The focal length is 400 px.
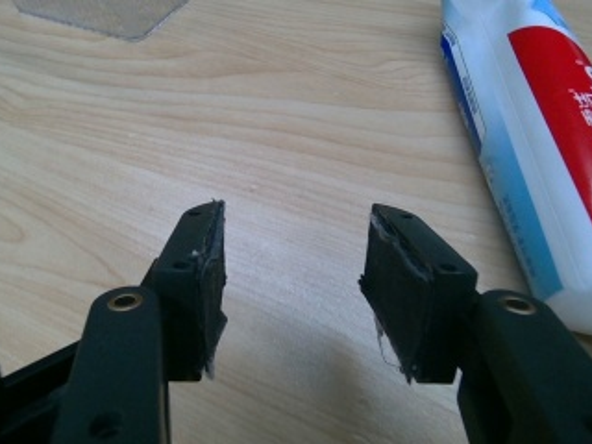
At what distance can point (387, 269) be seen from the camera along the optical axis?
0.307ft

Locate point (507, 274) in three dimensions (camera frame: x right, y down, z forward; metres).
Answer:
(0.072, 0.018, 0.142)

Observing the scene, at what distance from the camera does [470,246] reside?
14.8cm

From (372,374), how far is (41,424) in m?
0.09

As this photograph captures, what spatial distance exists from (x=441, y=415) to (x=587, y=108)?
4.06 inches

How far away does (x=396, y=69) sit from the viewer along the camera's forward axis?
0.20m

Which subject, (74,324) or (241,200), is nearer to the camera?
(74,324)

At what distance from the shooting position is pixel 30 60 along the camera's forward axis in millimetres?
211

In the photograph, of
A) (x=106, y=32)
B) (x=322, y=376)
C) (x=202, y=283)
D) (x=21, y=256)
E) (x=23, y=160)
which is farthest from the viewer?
(x=106, y=32)

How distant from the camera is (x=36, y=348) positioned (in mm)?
124

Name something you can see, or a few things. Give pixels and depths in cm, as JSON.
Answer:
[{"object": "tube", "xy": [555, 158], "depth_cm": 12.8}]

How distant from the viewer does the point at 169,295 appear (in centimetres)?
7.3

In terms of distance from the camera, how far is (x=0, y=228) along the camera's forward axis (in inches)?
5.88

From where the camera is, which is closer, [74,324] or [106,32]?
[74,324]

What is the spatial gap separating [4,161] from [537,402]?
204 mm

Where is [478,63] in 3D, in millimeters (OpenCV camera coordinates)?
(76, -66, 173)

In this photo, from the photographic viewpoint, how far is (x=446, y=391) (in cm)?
12.1

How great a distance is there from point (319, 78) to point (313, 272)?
10.7 centimetres
